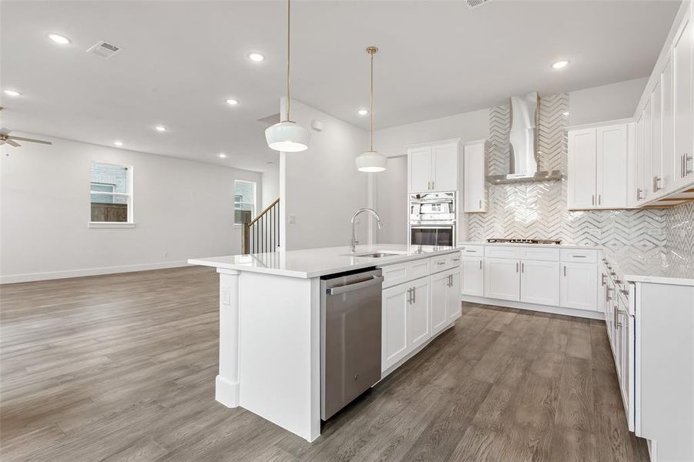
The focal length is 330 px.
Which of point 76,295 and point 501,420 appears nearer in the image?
point 501,420

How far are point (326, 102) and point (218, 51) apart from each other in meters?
1.76

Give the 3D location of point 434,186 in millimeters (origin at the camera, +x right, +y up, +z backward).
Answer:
(1329, 676, -5000)

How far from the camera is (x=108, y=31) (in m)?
3.00

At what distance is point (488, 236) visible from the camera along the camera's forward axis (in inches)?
199

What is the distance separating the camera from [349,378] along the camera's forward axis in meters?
1.95

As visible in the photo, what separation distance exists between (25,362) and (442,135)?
226 inches

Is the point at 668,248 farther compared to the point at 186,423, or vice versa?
the point at 668,248

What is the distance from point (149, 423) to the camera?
1.88 m

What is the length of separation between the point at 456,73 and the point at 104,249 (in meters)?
7.86

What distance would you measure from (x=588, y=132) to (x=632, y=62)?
2.57ft

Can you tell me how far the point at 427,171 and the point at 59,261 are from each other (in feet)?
24.5

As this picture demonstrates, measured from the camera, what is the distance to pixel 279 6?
2.68 metres

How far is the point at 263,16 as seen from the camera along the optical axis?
2.81 metres

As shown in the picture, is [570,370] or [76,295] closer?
[570,370]

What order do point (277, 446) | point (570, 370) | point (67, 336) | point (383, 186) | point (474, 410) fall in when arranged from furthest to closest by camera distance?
point (383, 186) → point (67, 336) → point (570, 370) → point (474, 410) → point (277, 446)

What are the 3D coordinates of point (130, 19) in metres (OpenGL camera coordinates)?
(-1.87, 1.83, -2.83)

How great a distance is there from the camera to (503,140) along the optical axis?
493 centimetres

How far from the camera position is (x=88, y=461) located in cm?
156

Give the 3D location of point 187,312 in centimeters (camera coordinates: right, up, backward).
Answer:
(-208, -106, -428)

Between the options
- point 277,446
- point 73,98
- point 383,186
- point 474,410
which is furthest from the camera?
point 383,186

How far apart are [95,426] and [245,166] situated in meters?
8.78

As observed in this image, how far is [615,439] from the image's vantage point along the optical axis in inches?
67.9
